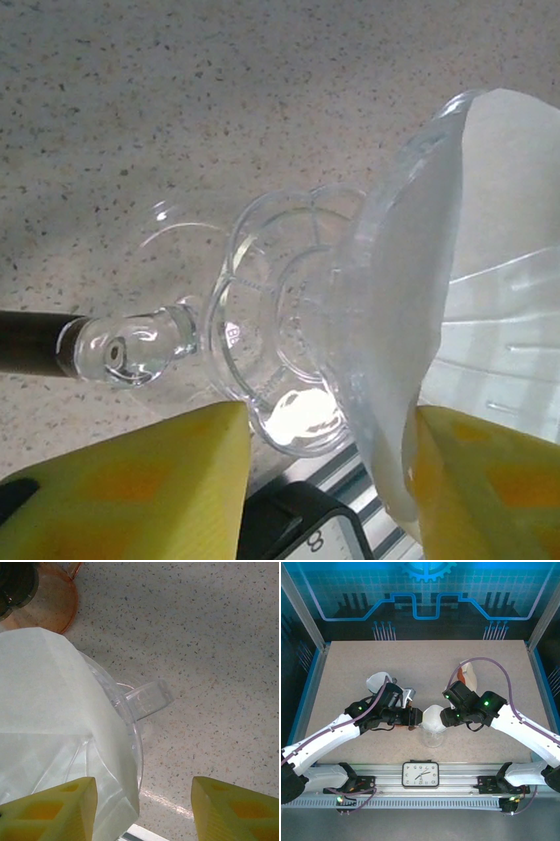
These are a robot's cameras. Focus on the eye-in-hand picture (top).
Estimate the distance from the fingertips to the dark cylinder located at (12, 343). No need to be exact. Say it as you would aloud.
five inches
